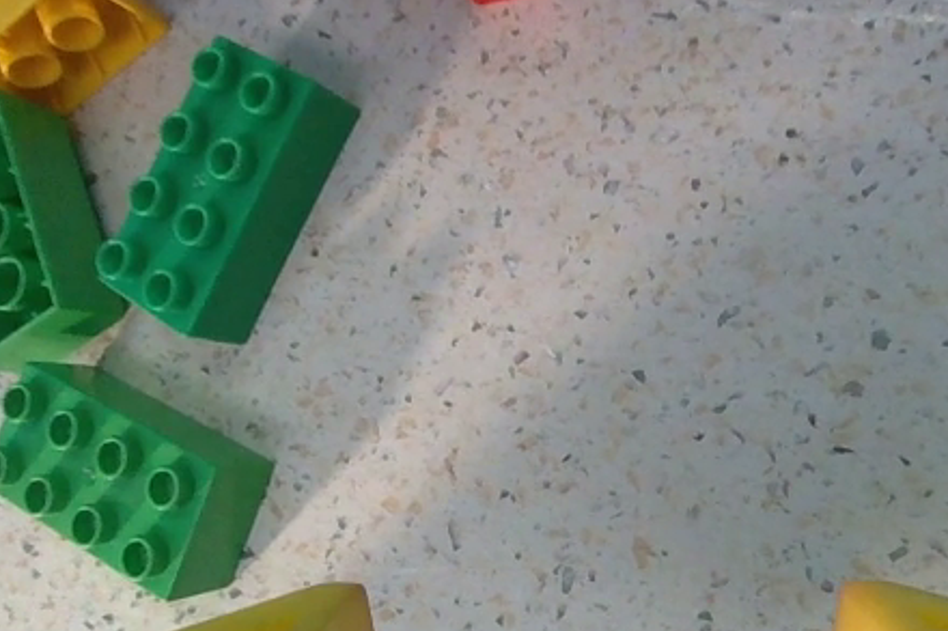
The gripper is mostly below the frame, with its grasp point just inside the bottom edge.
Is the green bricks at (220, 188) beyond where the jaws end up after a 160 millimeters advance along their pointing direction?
No
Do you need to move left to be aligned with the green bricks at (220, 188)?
Yes
